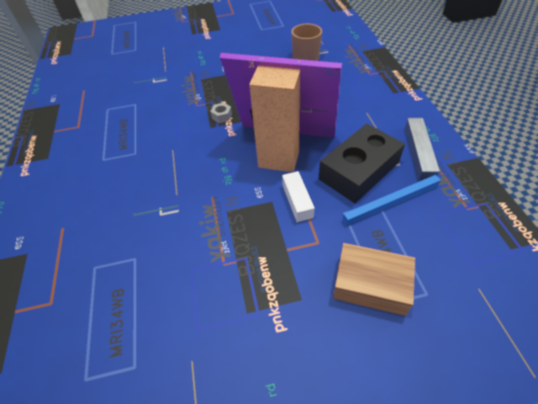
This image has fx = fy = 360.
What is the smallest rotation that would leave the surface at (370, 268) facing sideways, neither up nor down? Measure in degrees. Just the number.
90
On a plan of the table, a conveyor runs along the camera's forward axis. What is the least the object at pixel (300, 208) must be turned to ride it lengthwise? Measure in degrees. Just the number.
11
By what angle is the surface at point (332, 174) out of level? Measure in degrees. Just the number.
89
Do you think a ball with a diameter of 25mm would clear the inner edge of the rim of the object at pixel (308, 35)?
Yes
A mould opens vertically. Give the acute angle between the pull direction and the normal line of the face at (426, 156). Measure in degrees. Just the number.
0
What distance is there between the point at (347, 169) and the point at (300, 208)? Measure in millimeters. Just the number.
71
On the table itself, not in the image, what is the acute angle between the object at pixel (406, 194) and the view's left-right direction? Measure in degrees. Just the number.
25
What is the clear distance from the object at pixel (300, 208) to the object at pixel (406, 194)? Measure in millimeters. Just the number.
32
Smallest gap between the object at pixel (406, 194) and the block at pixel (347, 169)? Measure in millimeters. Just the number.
13
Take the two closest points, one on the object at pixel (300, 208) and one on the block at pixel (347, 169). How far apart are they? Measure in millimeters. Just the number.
25
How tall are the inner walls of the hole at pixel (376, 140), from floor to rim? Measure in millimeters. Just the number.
8
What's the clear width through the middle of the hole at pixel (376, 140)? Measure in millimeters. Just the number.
21
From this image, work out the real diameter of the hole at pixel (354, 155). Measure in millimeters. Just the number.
28
